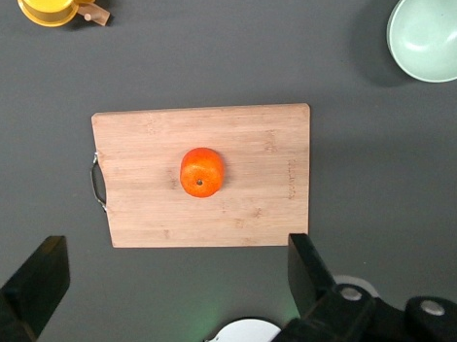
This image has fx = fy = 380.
**Going 590 millimeters along the direction the fingers point: short of the orange at (201, 176) still?**
no

